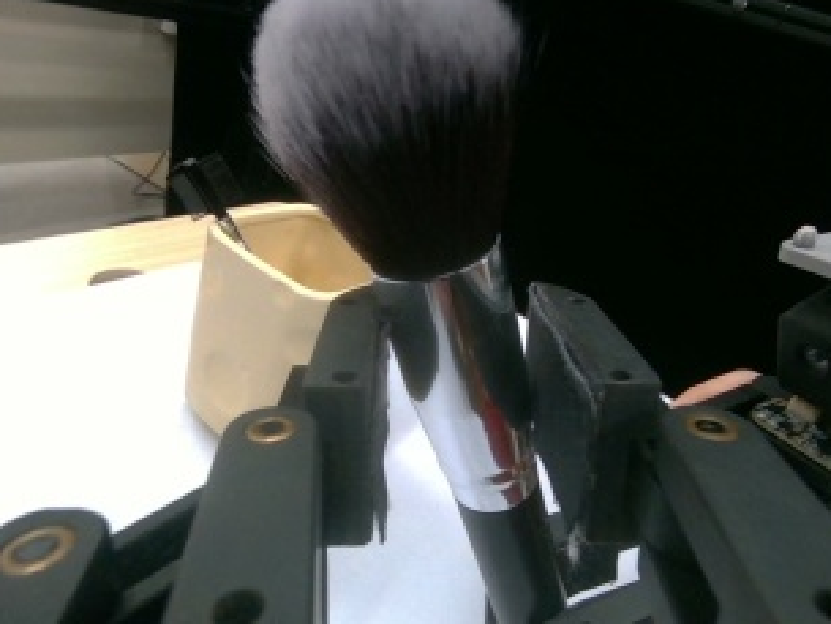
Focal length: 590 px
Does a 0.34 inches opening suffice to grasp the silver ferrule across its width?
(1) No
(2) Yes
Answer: 1
